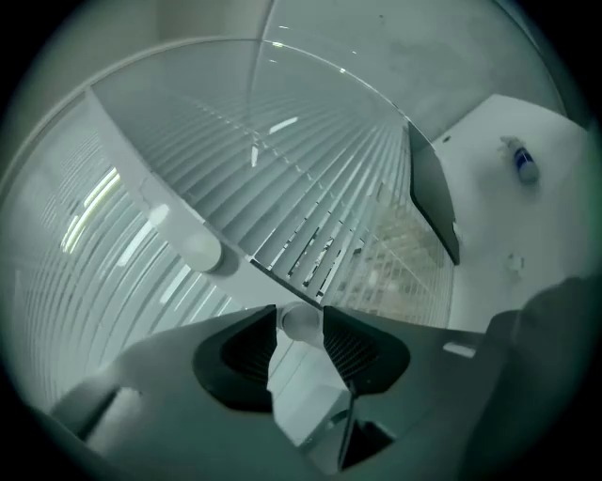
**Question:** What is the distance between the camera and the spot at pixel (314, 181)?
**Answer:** It's about 0.192 meters away.

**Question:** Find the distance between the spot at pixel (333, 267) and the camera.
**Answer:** Its depth is about 0.165 meters.

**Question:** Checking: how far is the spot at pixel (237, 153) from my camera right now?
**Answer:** That's 0.165 meters.

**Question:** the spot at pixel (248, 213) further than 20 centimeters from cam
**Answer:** No

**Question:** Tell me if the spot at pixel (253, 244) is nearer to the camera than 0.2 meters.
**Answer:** Yes

